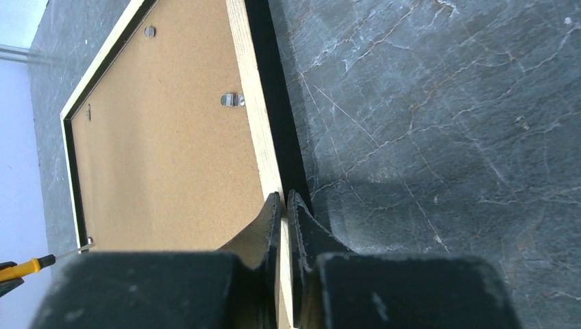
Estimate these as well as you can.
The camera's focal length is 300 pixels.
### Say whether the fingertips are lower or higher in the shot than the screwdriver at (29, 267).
Higher

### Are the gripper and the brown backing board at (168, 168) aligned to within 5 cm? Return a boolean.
False

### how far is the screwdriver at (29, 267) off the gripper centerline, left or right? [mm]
303 mm left

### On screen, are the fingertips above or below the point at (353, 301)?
Above

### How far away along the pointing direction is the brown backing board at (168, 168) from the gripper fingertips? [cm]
Approx. 7.7 cm

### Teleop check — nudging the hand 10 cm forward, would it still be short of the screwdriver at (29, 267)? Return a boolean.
False

